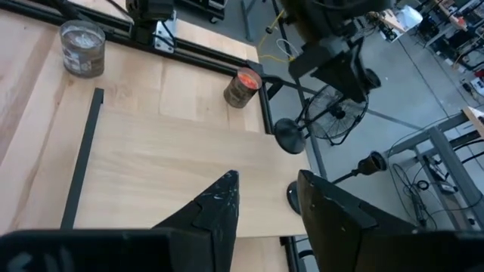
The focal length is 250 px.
<question>Is the gripper going to be short of the black holder at (x=372, y=165) even after moving 43cm in the direction it points? Write 1 for yes and 0 for no.</question>
<answer>0</answer>
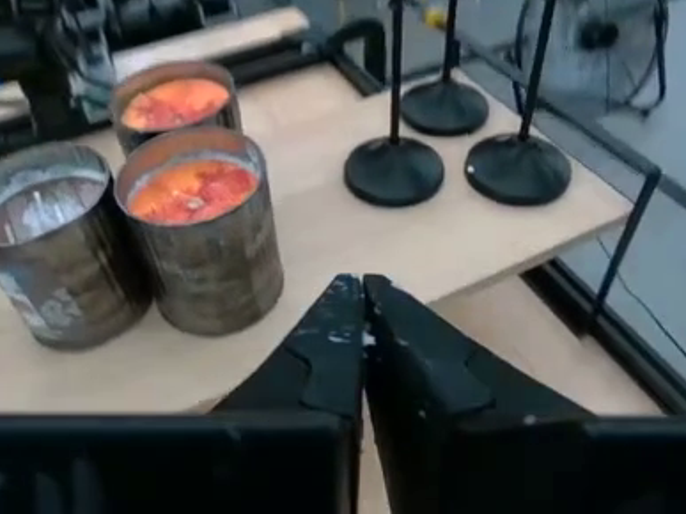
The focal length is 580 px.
<question>Is the gripper going to be short of the black candle stick holder at (x=394, y=167) even after moving 40cm in the direction it points? Write 1 for yes and 0 for no.</question>
<answer>0</answer>
